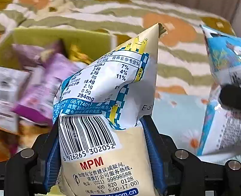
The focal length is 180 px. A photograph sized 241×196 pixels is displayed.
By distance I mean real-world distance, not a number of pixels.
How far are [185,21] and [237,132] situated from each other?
980 mm

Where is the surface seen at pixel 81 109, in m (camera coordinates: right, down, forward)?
(-0.020, 0.006, 0.097)

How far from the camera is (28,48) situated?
348mm

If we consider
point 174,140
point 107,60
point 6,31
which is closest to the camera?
point 107,60

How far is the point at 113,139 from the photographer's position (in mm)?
87

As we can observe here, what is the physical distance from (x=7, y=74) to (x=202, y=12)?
1297 millimetres

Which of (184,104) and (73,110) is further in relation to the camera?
(184,104)

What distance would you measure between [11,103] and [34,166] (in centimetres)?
23.0

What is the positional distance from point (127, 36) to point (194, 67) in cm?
35.0

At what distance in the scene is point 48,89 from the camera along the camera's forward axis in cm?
23.9

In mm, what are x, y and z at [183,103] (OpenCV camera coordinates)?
(156, 16, 439)

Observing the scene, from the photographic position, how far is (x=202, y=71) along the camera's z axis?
77.5 cm

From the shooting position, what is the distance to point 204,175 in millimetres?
72

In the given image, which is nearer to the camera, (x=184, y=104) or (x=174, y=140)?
(x=174, y=140)

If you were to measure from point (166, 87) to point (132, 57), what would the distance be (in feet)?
2.076

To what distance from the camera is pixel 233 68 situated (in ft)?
0.482

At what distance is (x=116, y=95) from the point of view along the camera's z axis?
0.098m

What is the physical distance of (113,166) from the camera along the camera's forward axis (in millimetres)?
82

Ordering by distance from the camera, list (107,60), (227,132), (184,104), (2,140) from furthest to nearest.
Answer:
(184,104) > (2,140) > (227,132) > (107,60)

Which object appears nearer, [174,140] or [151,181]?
[151,181]

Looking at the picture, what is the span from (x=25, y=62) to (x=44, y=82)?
0.470 feet

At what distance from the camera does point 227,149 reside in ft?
0.483

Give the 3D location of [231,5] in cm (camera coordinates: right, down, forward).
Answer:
(87.5, -66.7, 110.1)
